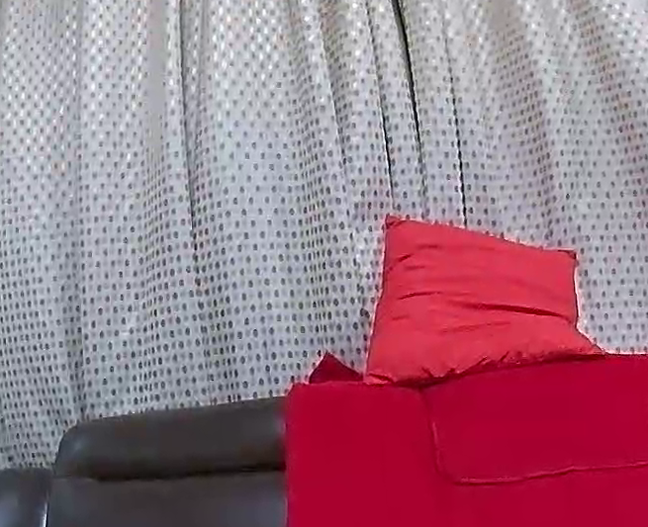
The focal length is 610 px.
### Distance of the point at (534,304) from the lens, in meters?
1.192 meters

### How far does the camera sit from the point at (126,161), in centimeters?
135.4 centimeters

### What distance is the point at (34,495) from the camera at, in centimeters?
111.5 centimeters

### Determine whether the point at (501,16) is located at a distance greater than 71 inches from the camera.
no

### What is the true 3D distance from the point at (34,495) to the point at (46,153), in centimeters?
80.6 centimeters

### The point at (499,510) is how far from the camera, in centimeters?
86.7 centimeters

